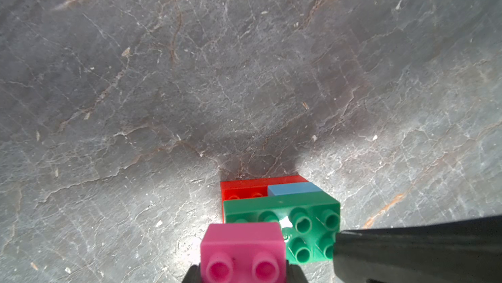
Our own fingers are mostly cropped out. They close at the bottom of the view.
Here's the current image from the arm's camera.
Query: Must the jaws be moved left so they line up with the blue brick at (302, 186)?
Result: No
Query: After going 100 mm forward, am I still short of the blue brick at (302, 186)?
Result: No
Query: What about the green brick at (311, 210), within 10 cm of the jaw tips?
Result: Yes
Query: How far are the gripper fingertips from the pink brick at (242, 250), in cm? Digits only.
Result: 2.3
